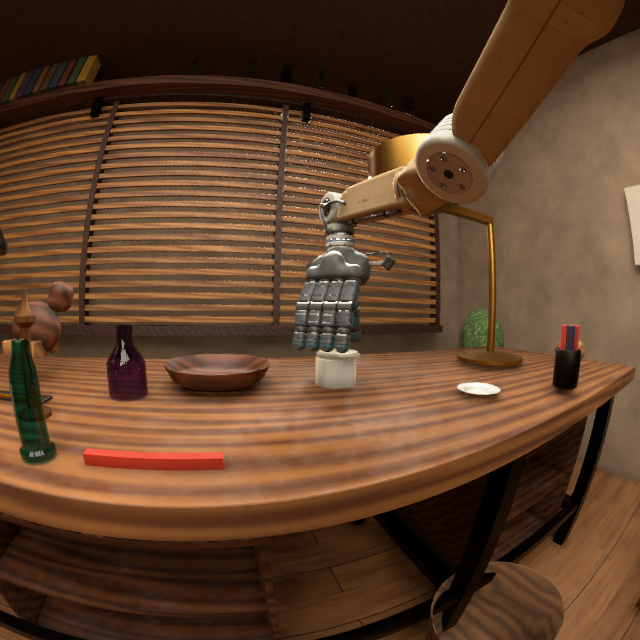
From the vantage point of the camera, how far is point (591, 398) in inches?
19.11

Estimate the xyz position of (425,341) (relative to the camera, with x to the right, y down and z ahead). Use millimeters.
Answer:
(924, 188, 2498)

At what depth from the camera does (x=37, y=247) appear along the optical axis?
1456 mm

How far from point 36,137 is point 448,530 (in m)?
3.283

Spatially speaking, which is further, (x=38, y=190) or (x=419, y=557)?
(x=38, y=190)

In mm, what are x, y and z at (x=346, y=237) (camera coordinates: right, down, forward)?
(53, -166, 584)

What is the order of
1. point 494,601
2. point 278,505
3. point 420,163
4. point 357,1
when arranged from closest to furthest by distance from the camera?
point 278,505
point 420,163
point 494,601
point 357,1

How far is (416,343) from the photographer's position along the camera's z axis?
2.466 metres

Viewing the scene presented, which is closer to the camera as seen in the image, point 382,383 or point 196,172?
point 382,383

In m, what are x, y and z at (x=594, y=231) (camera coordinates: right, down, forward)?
(1.769, -0.570, 1.281)

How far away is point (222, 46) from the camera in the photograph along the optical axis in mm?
1439

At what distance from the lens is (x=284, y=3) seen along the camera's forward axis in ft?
3.578

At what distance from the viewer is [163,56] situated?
140.4cm

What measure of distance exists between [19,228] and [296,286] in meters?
2.281

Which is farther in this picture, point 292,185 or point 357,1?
point 292,185

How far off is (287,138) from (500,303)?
2163mm

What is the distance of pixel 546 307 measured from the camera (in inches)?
67.29

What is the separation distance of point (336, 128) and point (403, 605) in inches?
108.40

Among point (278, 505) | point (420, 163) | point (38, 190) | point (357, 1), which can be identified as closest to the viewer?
point (278, 505)

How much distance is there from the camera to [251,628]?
1.550 ft

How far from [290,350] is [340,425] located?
1.676 metres

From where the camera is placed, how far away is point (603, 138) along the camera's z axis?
3.410 feet

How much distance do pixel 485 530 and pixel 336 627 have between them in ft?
1.934
